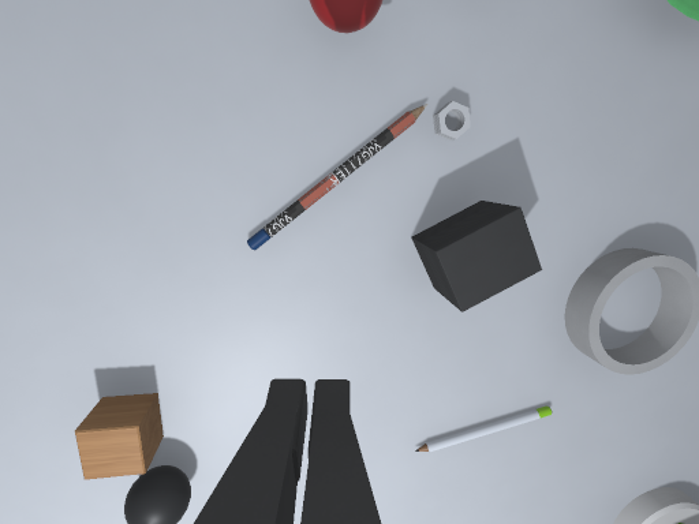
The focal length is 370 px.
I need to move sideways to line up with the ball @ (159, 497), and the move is 4.3 in left.
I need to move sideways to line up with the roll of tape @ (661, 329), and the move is 10.0 in right.
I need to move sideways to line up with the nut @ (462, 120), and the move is 3.1 in right.
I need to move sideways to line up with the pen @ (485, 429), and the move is 4.6 in right.
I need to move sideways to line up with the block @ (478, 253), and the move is 3.3 in right.
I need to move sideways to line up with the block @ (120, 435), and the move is 4.9 in left.
